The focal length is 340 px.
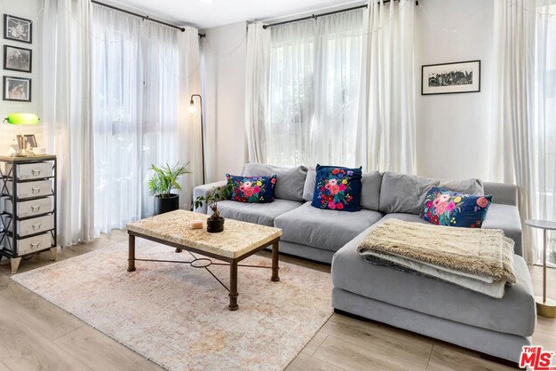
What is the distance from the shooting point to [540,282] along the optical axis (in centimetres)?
272

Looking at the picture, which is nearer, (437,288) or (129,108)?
(437,288)

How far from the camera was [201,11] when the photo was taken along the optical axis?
4.22 metres

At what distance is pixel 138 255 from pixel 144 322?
1283 mm

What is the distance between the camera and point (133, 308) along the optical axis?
230 centimetres

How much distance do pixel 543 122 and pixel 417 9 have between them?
162cm

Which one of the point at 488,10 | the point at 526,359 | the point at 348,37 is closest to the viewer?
the point at 526,359

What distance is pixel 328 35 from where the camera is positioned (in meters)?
3.96

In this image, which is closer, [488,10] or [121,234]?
[488,10]

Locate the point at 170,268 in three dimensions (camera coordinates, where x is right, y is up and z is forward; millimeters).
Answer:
(-951, -732, 2985)

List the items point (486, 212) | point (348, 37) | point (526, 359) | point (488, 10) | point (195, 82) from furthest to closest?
point (195, 82)
point (348, 37)
point (488, 10)
point (486, 212)
point (526, 359)

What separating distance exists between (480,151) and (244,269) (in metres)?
2.55

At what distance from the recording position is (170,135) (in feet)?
15.1

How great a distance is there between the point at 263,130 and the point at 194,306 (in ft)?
8.78

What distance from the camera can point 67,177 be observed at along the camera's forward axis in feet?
11.1

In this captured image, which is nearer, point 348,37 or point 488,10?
point 488,10

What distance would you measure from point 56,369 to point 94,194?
2376 millimetres

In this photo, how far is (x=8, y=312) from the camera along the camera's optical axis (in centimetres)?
222

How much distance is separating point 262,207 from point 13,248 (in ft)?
7.23

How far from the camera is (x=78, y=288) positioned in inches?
101

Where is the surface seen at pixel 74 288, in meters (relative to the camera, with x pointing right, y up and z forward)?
(-1.54, -0.78, 2.56)

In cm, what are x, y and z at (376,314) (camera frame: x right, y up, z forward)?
(60, -80, 209)

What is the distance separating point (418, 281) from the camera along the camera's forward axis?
1.91 m
